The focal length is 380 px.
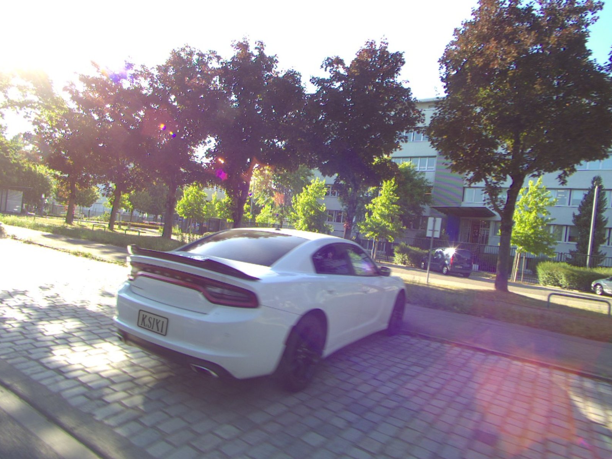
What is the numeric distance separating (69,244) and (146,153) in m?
9.66

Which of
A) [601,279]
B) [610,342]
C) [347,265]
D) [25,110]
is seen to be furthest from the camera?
[601,279]

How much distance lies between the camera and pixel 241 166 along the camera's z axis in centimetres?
1838

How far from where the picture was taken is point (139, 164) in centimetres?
2358

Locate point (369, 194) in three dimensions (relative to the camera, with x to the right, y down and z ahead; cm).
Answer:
(690, -363, 4097)

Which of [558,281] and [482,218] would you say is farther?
[482,218]

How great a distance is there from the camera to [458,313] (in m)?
8.36

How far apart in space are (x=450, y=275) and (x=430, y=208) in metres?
22.4

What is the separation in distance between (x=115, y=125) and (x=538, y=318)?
76.3ft

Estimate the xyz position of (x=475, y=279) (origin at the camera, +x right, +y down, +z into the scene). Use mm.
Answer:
(11301, 3192, 25167)

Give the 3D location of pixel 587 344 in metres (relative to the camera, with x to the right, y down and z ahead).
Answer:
(4.98, 1.96, 6.64)

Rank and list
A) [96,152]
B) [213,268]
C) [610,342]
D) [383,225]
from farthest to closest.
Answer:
[383,225] → [96,152] → [610,342] → [213,268]

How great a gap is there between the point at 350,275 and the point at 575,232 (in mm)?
43848

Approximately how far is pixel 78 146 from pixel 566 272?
1298 inches

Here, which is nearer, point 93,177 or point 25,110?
point 25,110

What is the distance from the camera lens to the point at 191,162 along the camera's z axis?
77.2ft

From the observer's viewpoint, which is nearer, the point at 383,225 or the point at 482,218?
the point at 383,225

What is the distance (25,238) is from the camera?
51.0 ft

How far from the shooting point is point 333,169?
1670cm

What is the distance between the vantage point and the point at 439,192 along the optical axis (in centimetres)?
4648

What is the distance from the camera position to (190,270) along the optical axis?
3.06 metres

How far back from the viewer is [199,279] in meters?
3.03

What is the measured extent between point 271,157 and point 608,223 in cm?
3554
